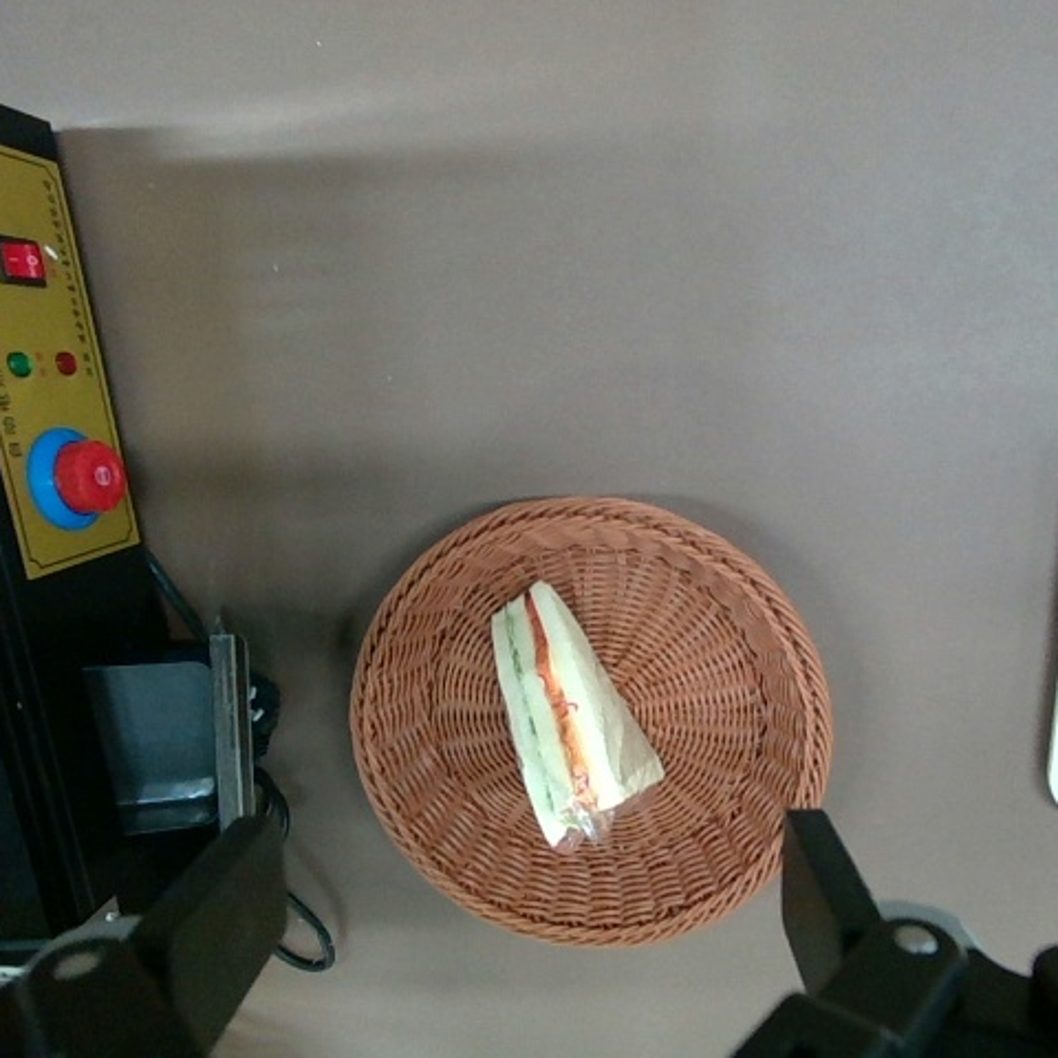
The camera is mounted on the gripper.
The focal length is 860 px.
**Ignore everything else; how wide is the sandwich at (563,719)?**
Around 2.6 inches

